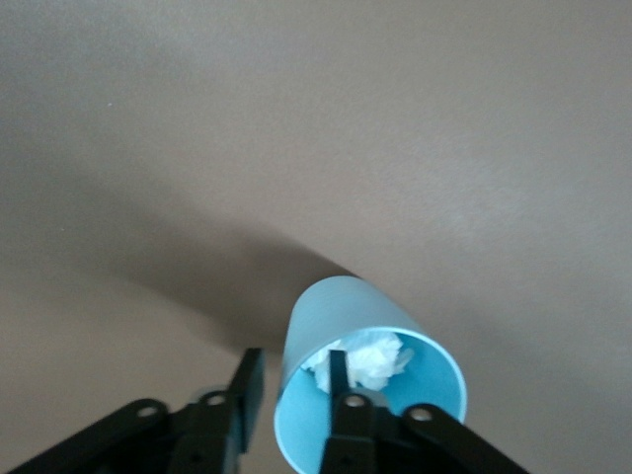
Moving forward 2 centimetres along where it's aimed, does the hand stay short of the pale blue cup seen at (339, 306)?
=> No.
left or right to line up w/ the pale blue cup seen at (339, 306)? Reply in plain English.
=> Right, that's it.
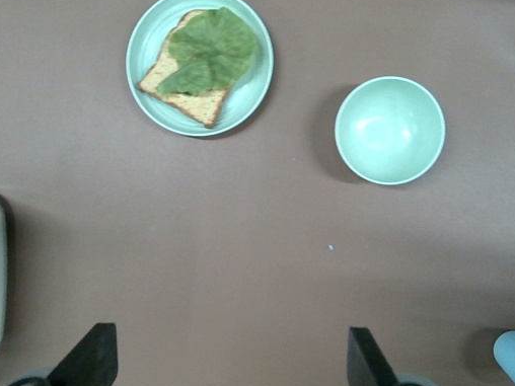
Moving forward 21 centimetres along where it's aimed, does the hand stay short of the bread slice seen at (204, 108)?
=> Yes.
left or right to line up w/ the bread slice seen at (204, 108)? Reply in plain English.
=> Left, that's it.
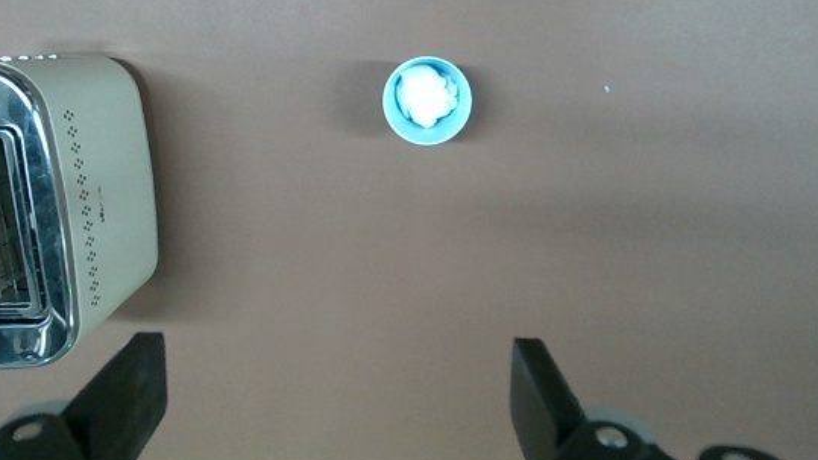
Moving forward 80 centimetres along where it's aimed, does the hand stay short of the pale blue cup seen at (451, 125)?
=> No.
left or right to line up w/ the pale blue cup seen at (451, 125)? Reply in plain English.
=> Right, that's it.
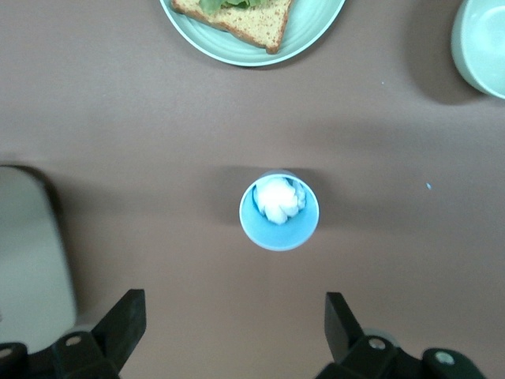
Moving forward 41 centimetres along where it's aimed, does the hand stay short of the pale blue cup seen at (274, 237)?
=> No.
left or right to line up w/ the pale blue cup seen at (274, 237)? Reply in plain English.
=> Right, that's it.
